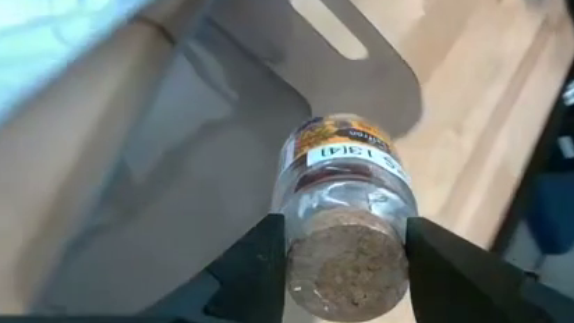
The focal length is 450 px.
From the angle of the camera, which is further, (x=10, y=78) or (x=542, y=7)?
(x=542, y=7)

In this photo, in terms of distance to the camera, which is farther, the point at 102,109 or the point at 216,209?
the point at 216,209

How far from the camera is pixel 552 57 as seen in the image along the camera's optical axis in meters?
0.580

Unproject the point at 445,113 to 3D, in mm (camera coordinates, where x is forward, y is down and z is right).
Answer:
(418, -45, 148)

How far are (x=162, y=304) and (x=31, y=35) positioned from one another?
191 millimetres

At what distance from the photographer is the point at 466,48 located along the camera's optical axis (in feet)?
1.467

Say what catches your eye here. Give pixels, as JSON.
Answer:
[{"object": "small clear spice jar", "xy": [342, 183]}]

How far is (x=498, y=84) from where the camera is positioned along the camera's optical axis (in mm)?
485

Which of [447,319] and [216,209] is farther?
[216,209]

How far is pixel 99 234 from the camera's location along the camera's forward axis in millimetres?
223

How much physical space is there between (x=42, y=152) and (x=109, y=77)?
0.161 feet

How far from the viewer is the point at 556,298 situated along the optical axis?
2.55 inches

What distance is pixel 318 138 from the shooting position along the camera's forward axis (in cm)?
12.9

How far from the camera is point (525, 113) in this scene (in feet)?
1.720

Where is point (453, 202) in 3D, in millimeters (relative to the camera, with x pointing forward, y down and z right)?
(419, 38, 156)

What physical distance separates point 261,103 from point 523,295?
23.3cm

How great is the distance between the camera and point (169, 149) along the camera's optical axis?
24.7 cm

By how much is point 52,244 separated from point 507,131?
460mm
